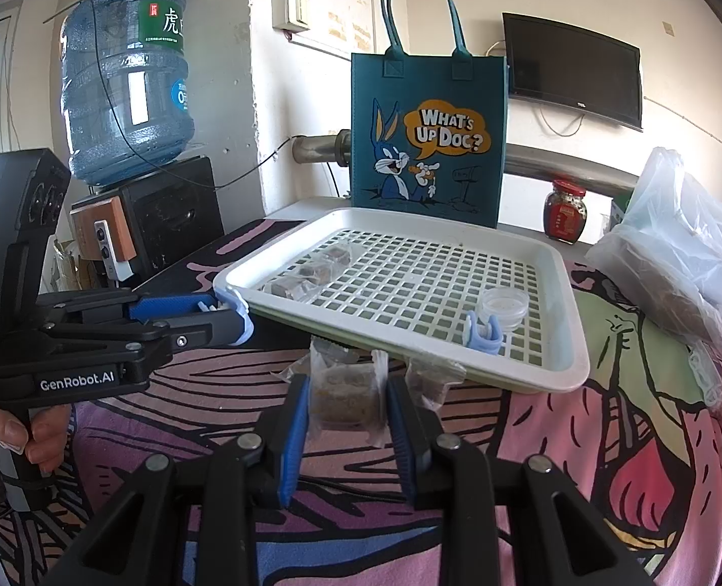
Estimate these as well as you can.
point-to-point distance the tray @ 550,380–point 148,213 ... 0.54 m.
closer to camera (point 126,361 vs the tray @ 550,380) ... Point 126,361.
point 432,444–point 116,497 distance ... 0.08 m.
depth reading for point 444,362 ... 0.17 m.
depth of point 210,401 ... 0.19 m.
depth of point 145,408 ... 0.18 m.
